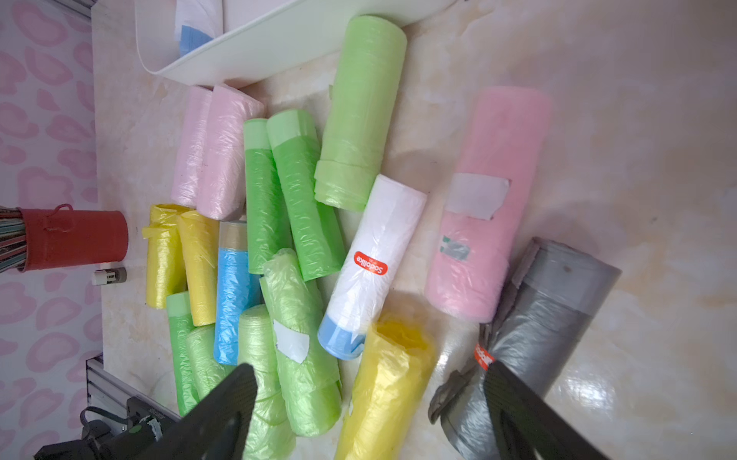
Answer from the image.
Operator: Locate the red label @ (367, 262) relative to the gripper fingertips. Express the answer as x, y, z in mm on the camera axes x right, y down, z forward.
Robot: (1, -28, 106)
